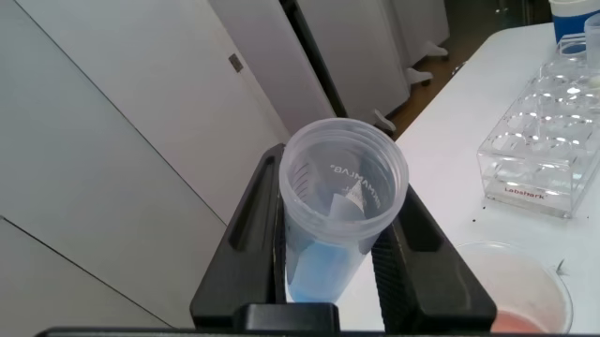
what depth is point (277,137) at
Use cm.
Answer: 91.2
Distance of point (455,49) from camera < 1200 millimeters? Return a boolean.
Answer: false
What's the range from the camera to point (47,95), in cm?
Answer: 79.9
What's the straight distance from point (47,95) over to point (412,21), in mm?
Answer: 1963
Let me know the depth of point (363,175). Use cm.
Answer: 10.3
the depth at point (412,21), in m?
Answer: 1.933
